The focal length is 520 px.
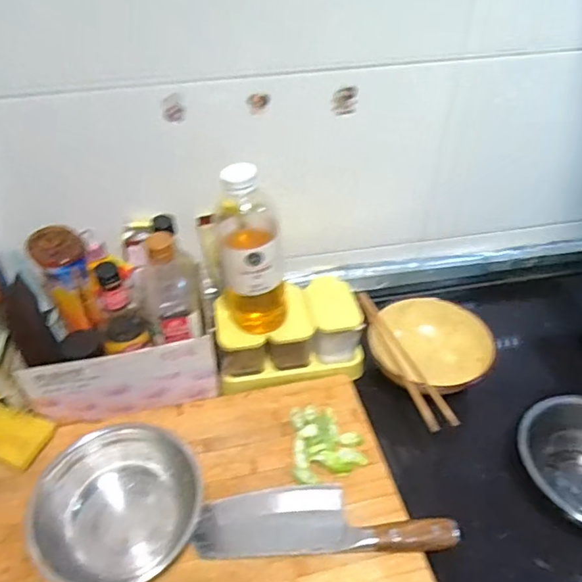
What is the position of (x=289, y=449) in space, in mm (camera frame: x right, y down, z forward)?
(-3, 204, 668)

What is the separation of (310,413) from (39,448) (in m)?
0.347

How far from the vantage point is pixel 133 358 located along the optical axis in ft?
2.081

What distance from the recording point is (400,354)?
0.722 metres

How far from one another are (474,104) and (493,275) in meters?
0.319

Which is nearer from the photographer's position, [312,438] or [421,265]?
[312,438]

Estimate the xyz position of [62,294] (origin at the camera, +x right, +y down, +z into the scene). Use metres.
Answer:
(-0.283, 0.004, 0.632)

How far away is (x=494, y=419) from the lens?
2.757ft

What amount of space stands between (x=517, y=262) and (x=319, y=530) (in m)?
0.585

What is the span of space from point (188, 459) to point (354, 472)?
0.206m

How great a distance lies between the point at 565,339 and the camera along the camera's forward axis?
2.788ft

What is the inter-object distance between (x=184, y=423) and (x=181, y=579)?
18.9 cm

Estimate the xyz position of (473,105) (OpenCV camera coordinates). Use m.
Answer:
(0.255, -0.260, 0.736)

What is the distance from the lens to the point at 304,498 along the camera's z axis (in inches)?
24.43

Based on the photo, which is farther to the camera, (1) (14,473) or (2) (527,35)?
(2) (527,35)

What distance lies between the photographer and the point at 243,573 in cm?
56.1

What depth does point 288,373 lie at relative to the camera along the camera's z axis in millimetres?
761

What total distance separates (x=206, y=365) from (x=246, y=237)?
0.584 feet

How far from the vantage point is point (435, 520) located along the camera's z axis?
592 millimetres

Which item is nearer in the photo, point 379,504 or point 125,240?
point 379,504

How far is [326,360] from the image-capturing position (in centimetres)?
75.7

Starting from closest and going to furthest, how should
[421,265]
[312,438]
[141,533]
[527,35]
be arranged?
[141,533] < [312,438] < [527,35] < [421,265]

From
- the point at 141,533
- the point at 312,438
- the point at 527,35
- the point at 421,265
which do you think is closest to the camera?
the point at 141,533
